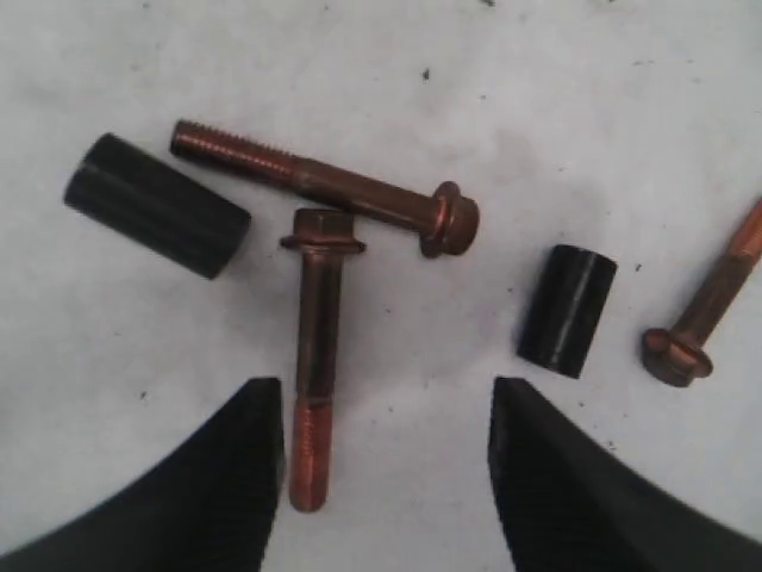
The shorter sleeve near (568, 309) is roughly 1.8 centimetres across.
For the longer sleeve near (155, 205), the width is 1.7 centimetres.
The true length of the shorter sleeve near (568, 309), not its pixel size, is 3.4 centimetres.
